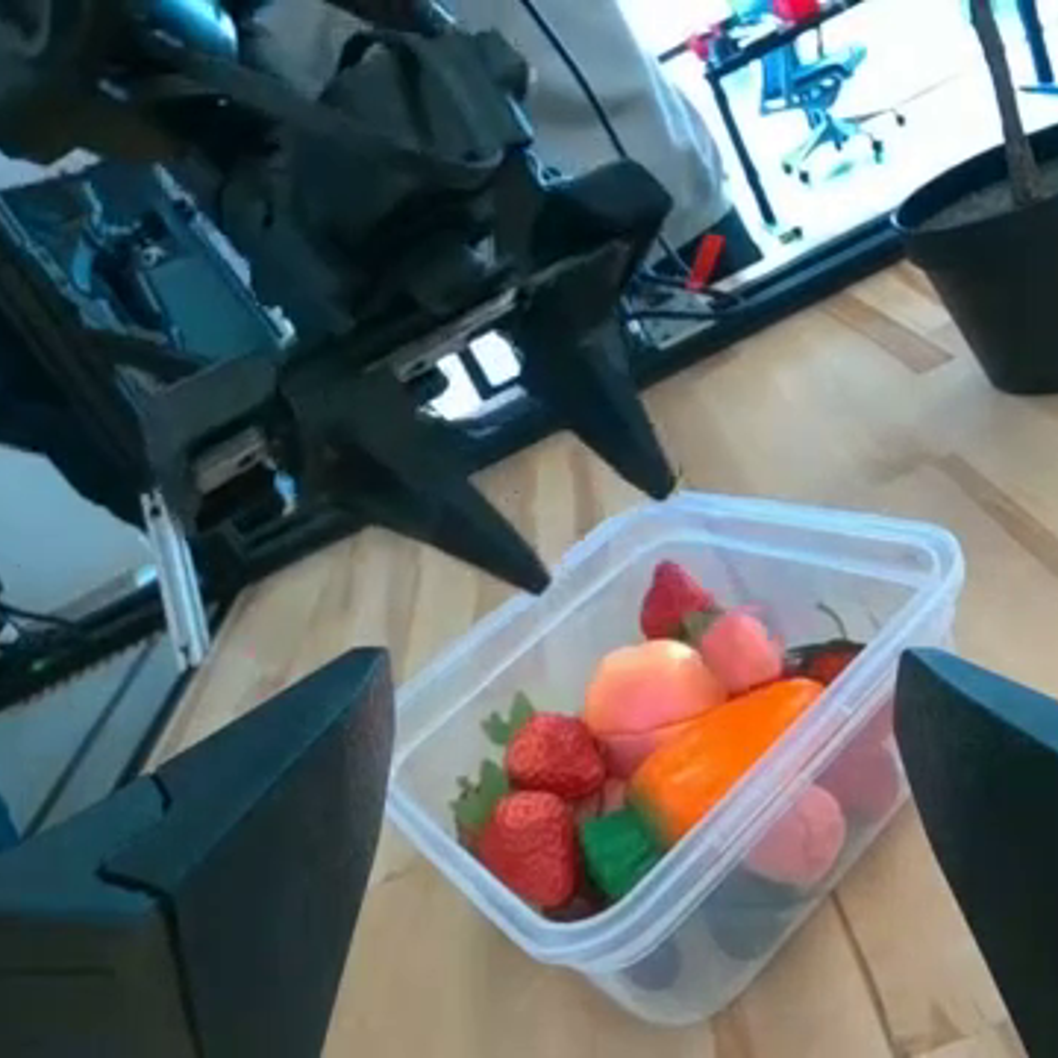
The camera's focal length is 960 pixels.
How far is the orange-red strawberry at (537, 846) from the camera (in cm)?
29.2
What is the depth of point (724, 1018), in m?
0.27
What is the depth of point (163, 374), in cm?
75.4
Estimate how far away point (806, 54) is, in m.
4.42
